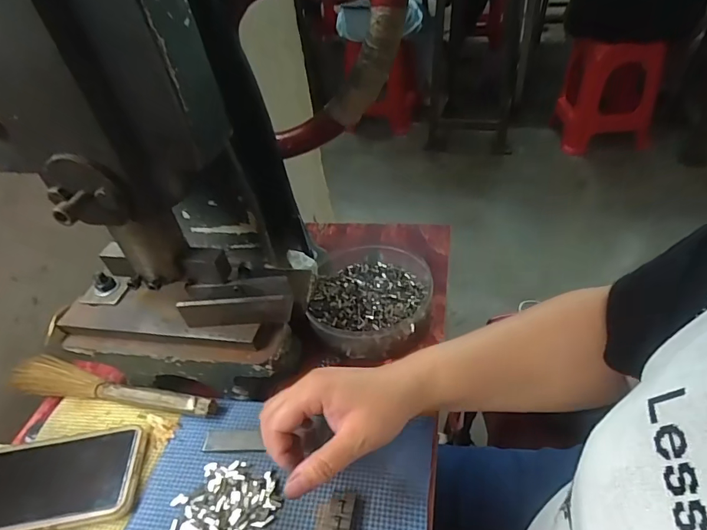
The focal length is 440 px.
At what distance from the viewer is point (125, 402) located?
0.428 meters

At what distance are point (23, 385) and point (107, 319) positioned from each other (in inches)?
5.55

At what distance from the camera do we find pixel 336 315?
458 millimetres

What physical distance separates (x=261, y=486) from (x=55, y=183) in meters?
0.269

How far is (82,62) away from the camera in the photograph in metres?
0.258

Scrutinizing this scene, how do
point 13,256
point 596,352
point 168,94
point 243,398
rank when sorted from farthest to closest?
point 13,256
point 243,398
point 596,352
point 168,94

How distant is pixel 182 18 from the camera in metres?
0.274

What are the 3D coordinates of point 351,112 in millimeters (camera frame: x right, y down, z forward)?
(-1, -170, 502)

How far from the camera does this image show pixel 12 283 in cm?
56.2

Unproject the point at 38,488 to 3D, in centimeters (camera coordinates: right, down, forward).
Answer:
(-25.8, 18.4, 36.1)

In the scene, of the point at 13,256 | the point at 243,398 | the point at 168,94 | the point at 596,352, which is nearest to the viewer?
the point at 168,94

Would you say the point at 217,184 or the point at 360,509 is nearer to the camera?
the point at 360,509

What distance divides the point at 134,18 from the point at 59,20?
0.039 meters

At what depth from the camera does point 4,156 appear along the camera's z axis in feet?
1.077

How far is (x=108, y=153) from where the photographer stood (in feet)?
0.953

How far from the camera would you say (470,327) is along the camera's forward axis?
1.428m

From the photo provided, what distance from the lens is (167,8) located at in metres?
0.260

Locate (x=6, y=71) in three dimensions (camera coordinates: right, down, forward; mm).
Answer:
(-198, -110, 266)

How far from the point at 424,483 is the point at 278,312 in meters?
0.182

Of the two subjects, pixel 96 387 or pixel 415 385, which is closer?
pixel 415 385

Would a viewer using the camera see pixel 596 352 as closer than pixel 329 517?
No

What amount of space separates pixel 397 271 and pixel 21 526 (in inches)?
15.84

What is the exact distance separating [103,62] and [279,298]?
0.192 m
